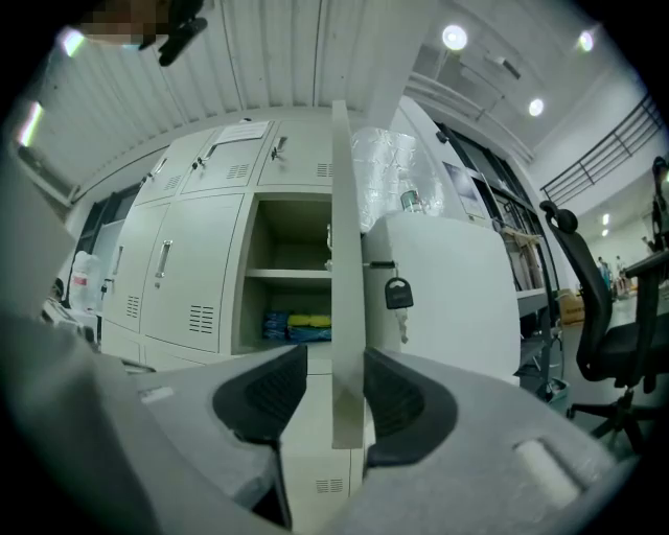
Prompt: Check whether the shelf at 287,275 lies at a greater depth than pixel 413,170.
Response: no

